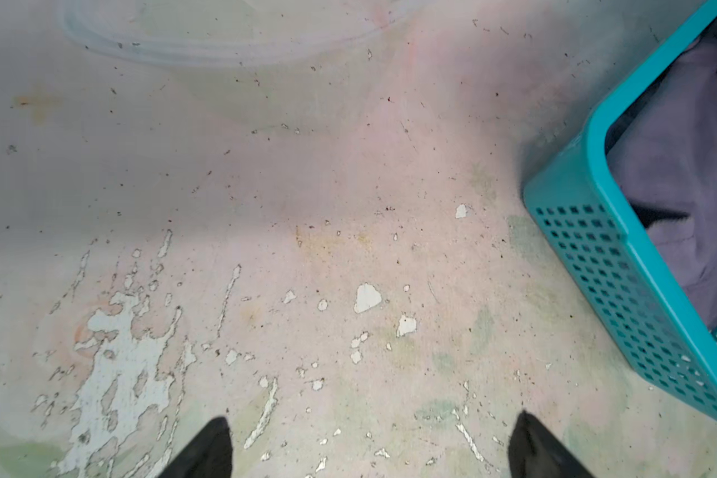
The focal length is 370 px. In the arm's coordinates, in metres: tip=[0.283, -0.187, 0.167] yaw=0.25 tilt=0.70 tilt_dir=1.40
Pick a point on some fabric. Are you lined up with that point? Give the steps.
Fabric: pixel (715, 165)
Where the gripper would land if lowered straight down: (285, 337)
Offset right in the image ≈ 0.296 m
Offset up in the image ≈ 0.111 m
Image right, in the arm's axes = (cos(yaw), sin(yaw)) = (cos(0.25), sin(0.25)) = (0.969, 0.247)
Image up, in the arm's axes = (-sin(yaw), cos(yaw)) = (-0.247, 0.969)
Move = offset right × image right + offset up × image up = 0.296 × (0.969, 0.247) + 0.111 × (-0.247, 0.969) = (0.259, 0.181) m
Target = tip + move = (0.283, -0.187) + (0.259, 0.181) = (0.542, -0.006) m
Distance to move = √(0.259² + 0.181²) = 0.316 m
Lined up (within 0.02 m)? 0.316 ≥ 0.02, so no
